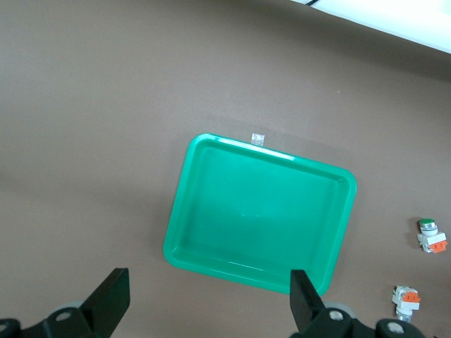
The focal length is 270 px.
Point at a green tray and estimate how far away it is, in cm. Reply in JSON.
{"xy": [261, 212], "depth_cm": 55.1}
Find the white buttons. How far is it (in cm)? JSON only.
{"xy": [408, 299], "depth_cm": 54.1}
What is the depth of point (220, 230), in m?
0.55
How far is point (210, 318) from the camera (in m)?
0.56
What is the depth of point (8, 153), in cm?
53.0
